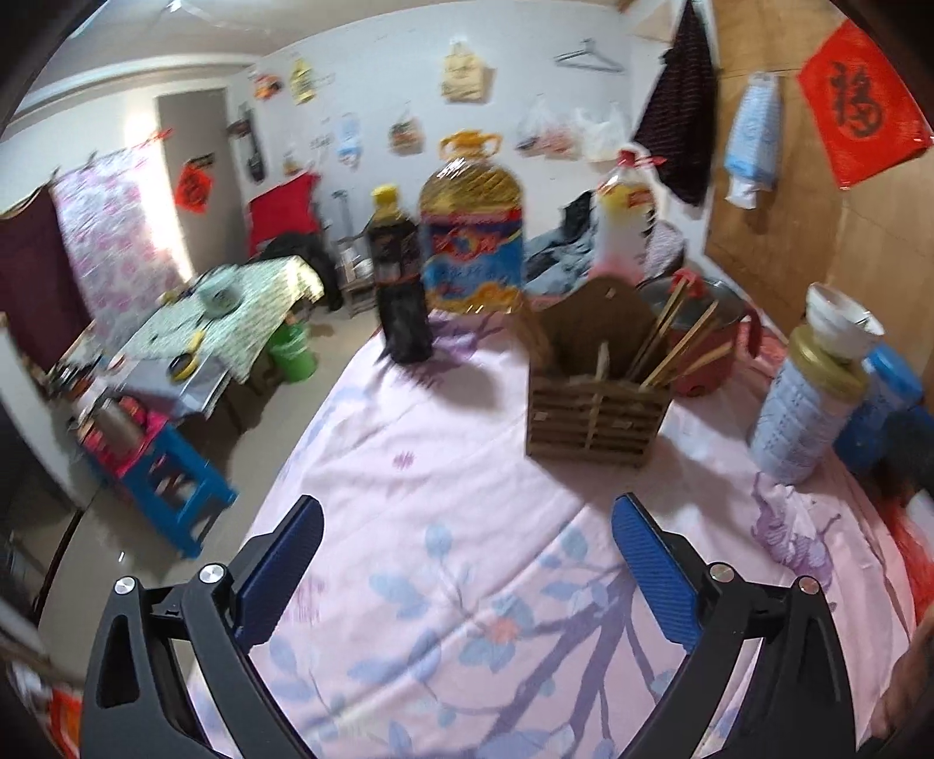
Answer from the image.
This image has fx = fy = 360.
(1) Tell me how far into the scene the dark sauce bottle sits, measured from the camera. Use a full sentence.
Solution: The dark sauce bottle lies at roughly 42.5 cm from the camera.
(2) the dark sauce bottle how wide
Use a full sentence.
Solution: The dark sauce bottle measures 6.4 cm across.
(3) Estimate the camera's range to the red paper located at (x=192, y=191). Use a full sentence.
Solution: The z-distance from the camera to the red paper located at (x=192, y=191) is 169.6 cm.
